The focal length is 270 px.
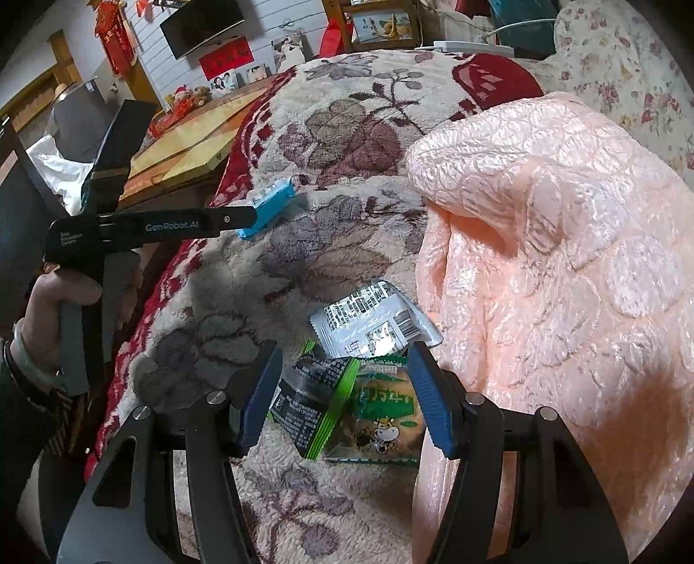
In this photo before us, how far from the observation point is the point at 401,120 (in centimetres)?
28.1

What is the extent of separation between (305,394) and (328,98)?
1.222 ft

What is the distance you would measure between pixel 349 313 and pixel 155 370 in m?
0.190

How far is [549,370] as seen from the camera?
0.257 feet

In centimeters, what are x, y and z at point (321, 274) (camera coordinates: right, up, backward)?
(-1.9, 0.8, -22.8)

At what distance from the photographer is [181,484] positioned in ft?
0.435

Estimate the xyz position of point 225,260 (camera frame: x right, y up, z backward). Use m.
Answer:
(-0.124, 0.025, -0.261)

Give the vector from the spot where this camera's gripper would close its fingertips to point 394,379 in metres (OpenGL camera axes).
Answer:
(0.027, -0.018, -0.014)

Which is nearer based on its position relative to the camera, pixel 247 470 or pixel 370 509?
pixel 370 509

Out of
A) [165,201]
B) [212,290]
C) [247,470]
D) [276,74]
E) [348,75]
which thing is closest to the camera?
[247,470]

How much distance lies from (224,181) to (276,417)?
0.392m

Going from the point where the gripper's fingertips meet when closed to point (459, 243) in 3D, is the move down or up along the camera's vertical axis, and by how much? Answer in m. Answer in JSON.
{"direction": "up", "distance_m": 0.065}

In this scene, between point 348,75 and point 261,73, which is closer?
point 348,75

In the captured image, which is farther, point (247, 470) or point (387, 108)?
point (387, 108)

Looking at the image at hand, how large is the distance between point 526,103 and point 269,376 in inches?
12.54

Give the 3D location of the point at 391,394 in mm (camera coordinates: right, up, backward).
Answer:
(26, -61, -138)

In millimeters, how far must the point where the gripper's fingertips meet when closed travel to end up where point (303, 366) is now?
28

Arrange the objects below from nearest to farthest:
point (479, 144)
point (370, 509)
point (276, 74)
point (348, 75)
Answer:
point (370, 509)
point (479, 144)
point (348, 75)
point (276, 74)

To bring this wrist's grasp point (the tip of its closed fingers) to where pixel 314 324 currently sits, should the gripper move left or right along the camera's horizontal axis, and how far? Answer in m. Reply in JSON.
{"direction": "left", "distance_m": 0.022}

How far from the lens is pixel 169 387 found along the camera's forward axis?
0.581 ft

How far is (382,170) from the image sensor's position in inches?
12.52

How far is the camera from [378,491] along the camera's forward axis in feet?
0.397

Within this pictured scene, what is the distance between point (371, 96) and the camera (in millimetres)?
295

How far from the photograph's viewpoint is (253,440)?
2.76 inches

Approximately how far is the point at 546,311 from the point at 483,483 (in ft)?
0.290

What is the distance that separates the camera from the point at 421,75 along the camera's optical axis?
284mm

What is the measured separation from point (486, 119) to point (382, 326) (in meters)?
0.230
